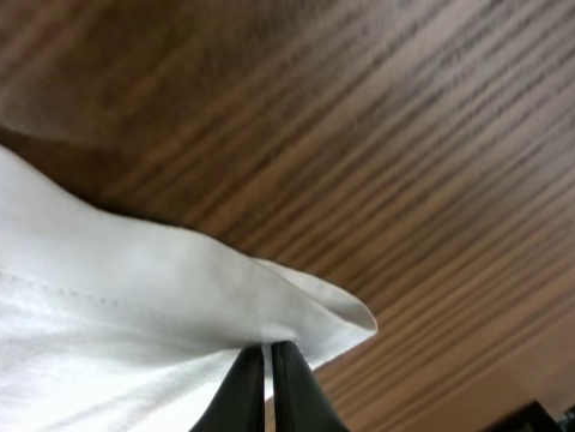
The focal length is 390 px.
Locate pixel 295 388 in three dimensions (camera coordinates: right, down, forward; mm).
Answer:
(1, 30, 68)

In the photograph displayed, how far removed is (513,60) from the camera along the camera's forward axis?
0.07m

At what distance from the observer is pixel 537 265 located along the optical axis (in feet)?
0.39

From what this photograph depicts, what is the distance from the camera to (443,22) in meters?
0.06

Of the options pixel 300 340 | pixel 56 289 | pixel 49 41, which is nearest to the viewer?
pixel 49 41

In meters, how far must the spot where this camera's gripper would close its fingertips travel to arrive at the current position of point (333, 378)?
0.03

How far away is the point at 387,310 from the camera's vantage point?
106mm

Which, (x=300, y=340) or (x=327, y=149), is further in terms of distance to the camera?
(x=300, y=340)

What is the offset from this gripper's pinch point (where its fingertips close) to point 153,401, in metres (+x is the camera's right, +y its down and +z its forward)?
(-0.031, 0.012, 0.002)

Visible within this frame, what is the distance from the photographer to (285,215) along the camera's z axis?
0.246 ft

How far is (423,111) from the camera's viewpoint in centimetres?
7.1

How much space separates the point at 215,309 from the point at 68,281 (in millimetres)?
28

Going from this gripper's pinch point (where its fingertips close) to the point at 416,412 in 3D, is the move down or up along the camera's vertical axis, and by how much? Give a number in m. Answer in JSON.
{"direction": "down", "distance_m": 0.046}

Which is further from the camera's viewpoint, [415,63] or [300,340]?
[300,340]

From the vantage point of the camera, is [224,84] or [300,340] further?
[300,340]

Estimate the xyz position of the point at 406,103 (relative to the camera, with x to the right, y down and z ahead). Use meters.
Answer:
(0.021, -0.020, 0.069)

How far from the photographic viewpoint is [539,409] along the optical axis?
21.6cm

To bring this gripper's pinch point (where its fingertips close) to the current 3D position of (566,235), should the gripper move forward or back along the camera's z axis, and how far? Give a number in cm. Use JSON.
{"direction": "forward", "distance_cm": 2.0}

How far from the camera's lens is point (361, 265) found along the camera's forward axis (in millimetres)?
91

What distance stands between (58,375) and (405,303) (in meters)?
0.09

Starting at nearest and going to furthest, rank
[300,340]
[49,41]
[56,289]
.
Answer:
[49,41] < [56,289] < [300,340]

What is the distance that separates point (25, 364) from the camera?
0.08m

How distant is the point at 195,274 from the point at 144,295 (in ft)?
0.04

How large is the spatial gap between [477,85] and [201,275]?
0.205 feet

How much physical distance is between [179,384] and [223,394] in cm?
3.5

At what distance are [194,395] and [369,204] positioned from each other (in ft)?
0.22

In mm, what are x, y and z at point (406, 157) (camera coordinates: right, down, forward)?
(23, -11, 76)
